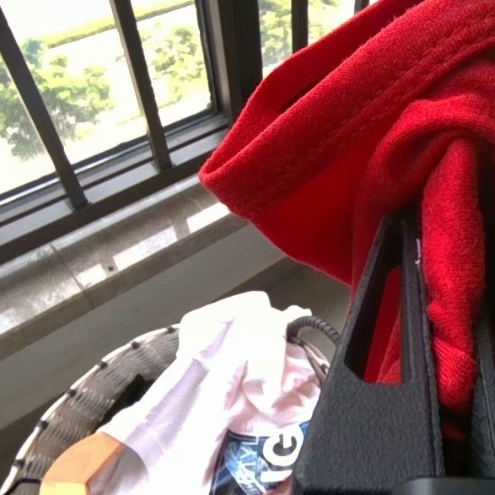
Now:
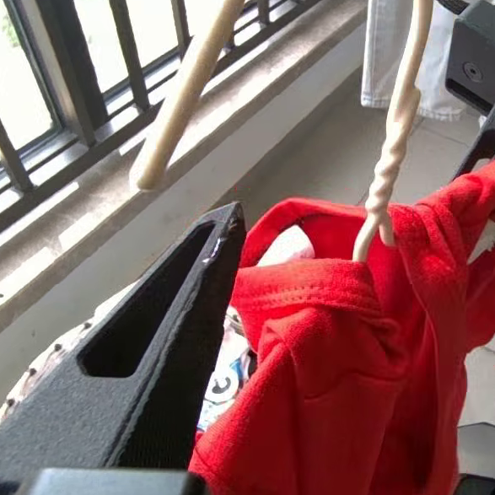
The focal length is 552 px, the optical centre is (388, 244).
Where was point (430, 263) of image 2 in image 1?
moved
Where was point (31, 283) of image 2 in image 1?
[142, 263]
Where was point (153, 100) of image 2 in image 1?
hidden
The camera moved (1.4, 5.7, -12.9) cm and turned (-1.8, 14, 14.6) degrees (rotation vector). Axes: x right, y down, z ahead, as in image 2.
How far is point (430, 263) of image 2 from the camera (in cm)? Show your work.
In image 1: it moved, so can't triangulate
Depth by eye ≈ 18.1 cm
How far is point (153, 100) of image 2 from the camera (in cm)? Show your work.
In image 1: hidden, so can't triangulate
Depth by eye ≈ 103.3 cm
